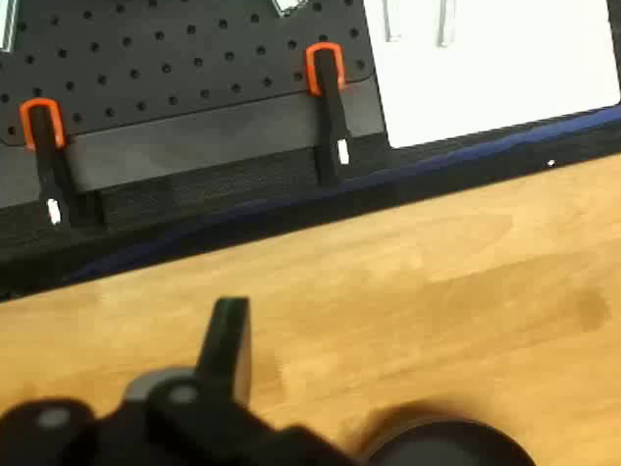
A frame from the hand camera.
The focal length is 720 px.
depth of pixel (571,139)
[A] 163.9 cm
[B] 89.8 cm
[A] 163.9 cm
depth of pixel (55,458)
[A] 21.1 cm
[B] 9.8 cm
[B] 9.8 cm
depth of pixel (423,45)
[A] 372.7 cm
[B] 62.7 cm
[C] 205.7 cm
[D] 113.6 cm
[B] 62.7 cm
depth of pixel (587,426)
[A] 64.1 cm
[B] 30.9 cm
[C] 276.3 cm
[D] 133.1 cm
[A] 64.1 cm
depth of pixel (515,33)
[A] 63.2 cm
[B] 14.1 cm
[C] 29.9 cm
[A] 63.2 cm
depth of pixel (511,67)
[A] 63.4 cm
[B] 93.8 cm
[A] 63.4 cm
